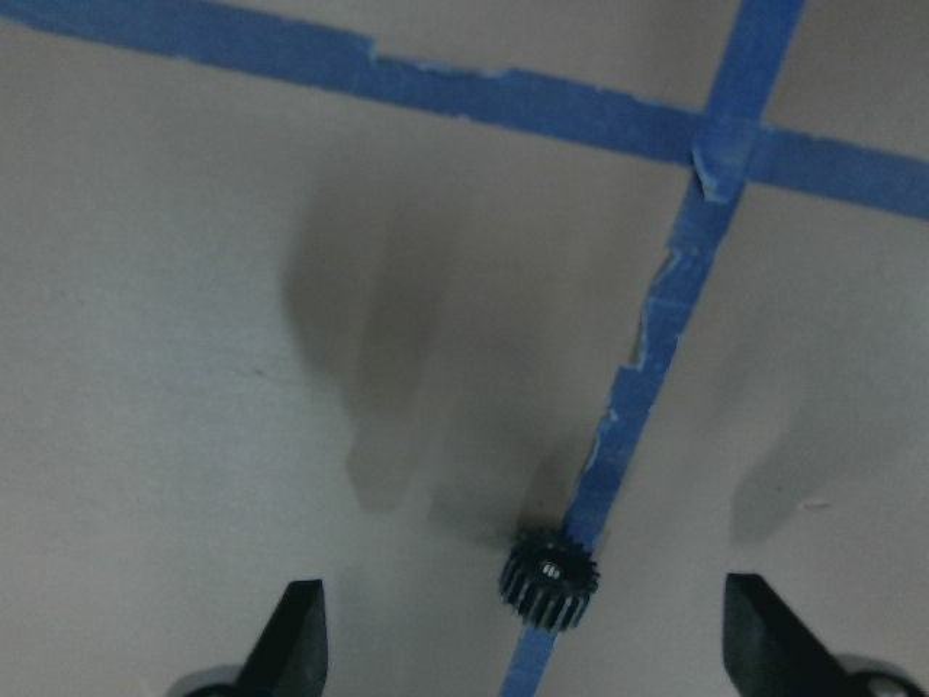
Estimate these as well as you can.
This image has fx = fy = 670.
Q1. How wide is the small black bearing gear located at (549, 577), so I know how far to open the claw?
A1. 20 millimetres

